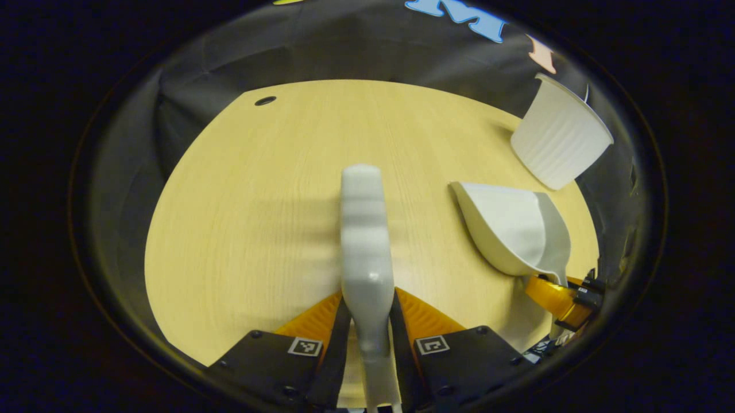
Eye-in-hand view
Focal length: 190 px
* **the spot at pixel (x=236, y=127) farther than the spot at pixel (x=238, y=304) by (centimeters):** 16
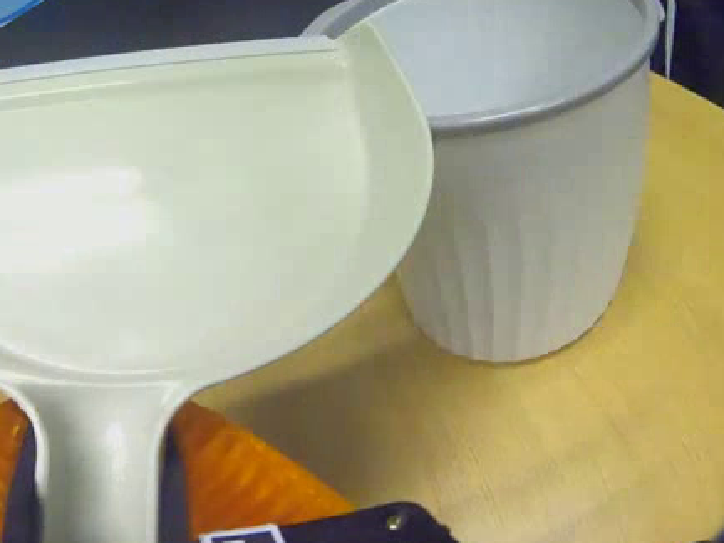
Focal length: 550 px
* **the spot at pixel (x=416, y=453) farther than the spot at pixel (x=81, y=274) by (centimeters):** 22
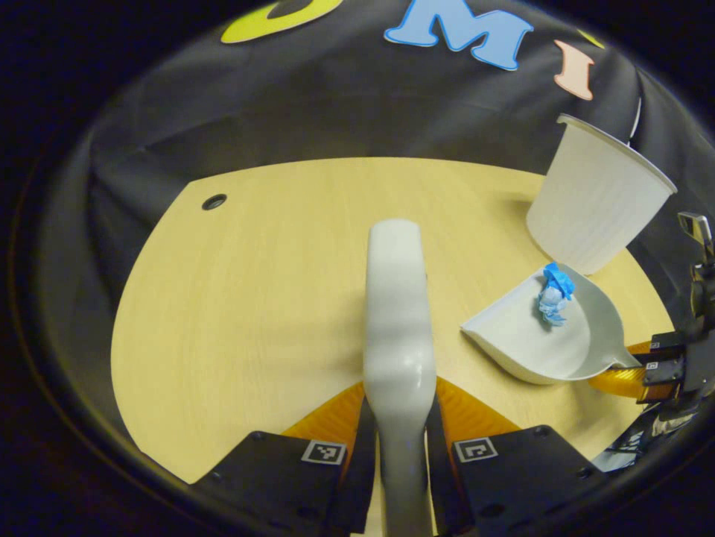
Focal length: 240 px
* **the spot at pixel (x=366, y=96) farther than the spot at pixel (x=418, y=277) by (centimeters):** 21
